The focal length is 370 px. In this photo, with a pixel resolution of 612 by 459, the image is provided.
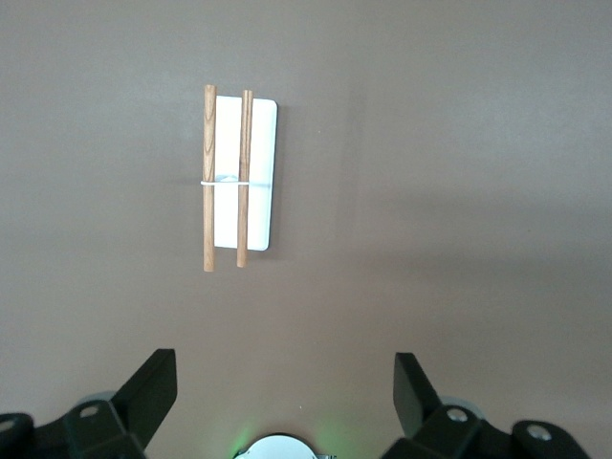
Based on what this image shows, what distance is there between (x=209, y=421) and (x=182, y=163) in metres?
0.48

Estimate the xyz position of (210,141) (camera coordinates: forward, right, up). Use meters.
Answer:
(0.464, -0.123, 0.116)

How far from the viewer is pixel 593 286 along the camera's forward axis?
0.61 meters

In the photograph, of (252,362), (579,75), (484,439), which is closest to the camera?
(484,439)

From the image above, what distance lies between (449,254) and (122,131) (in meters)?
0.57

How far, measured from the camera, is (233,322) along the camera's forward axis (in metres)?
0.66

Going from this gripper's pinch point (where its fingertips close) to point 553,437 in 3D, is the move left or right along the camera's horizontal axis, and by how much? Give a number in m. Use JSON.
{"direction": "right", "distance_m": 0.072}

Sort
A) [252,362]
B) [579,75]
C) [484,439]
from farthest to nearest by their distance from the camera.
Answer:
[252,362] → [579,75] → [484,439]

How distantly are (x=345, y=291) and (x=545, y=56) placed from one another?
46.8 cm

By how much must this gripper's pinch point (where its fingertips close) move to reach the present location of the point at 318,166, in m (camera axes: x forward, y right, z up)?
(0.426, 0.026, 0.168)

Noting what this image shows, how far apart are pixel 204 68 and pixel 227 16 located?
81mm

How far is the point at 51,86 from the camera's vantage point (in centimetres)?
57.9

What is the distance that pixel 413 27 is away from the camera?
539mm

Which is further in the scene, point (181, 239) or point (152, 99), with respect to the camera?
point (181, 239)

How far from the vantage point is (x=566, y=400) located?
0.66m

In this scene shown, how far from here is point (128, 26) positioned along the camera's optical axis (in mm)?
555

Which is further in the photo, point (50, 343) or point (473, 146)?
point (50, 343)

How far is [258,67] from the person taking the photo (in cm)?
56.1

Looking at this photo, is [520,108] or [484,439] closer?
[484,439]

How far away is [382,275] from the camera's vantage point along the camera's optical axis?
0.62 metres

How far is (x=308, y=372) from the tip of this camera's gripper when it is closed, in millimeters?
542

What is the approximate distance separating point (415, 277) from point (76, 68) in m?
0.64

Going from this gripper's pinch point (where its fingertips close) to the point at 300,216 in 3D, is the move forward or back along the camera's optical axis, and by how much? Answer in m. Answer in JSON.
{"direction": "forward", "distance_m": 0.445}

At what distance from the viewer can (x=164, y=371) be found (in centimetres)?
14.0

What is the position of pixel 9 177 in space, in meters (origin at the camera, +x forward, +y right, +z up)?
(0.614, -0.501, 0.094)

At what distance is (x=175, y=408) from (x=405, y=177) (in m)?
0.60

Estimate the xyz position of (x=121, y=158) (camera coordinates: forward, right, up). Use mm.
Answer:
(600, -305, 123)
